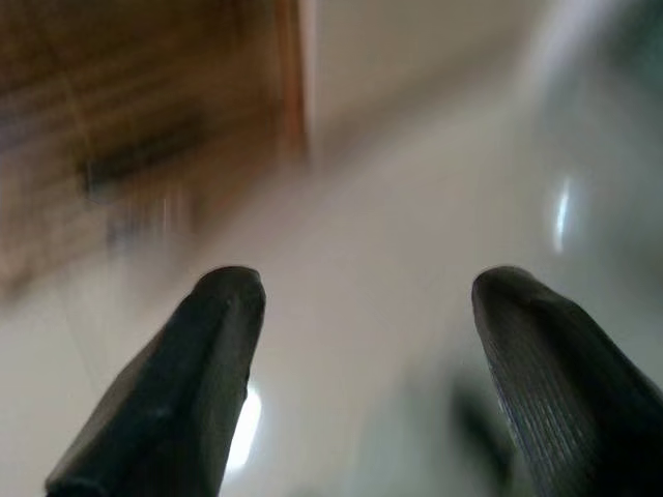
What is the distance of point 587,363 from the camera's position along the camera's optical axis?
0.064 metres

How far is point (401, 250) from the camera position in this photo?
0.819m

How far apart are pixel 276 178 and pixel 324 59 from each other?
30.5 cm

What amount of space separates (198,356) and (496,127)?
0.994 metres

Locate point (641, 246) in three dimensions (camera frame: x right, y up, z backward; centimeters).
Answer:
(60.6, 0.1, -82.9)

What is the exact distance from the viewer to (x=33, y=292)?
797 millimetres

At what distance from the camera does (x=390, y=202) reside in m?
0.858

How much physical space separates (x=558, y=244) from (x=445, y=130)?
0.336m

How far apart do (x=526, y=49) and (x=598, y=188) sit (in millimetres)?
326

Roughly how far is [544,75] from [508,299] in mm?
993

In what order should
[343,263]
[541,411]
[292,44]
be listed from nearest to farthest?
[541,411] < [292,44] < [343,263]

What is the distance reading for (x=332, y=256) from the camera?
817mm

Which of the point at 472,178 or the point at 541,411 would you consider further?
the point at 472,178

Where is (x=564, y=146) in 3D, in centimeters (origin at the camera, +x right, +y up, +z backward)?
(49.9, 22.0, -91.5)

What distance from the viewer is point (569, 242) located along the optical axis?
82.7 centimetres

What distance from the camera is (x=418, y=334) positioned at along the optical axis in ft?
2.574

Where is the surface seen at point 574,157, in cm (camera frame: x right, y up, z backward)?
(51.4, 19.2, -90.2)

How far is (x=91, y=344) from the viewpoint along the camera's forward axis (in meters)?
0.764

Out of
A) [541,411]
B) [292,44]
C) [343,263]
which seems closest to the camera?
[541,411]

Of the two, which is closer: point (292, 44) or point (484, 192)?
point (292, 44)

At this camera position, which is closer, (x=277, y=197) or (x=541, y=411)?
(x=541, y=411)

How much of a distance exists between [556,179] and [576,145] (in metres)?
0.109

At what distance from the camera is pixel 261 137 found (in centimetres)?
78.7
